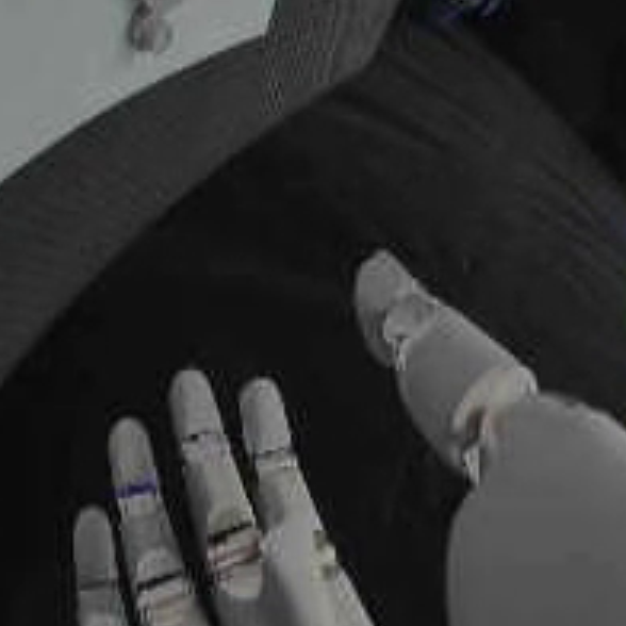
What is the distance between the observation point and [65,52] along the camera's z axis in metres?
0.20

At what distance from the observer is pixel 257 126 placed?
0.50 meters

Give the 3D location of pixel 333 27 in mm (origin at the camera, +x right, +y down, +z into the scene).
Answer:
(16, -294, 521)

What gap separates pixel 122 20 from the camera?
22.4 cm

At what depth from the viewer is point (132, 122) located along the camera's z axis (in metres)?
0.29

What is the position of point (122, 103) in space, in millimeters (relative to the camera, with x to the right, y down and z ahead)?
(-127, -114, 270)

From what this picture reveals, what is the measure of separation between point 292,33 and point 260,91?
59 mm

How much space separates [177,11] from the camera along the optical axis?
261mm

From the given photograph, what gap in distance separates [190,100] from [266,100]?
15.3cm

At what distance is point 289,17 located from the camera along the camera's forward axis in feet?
1.35

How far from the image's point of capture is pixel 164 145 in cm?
34.5

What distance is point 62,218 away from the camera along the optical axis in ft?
0.88

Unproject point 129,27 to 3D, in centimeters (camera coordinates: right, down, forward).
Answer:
(-11.0, -13.6, 23.2)

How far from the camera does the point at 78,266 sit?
0.31 metres
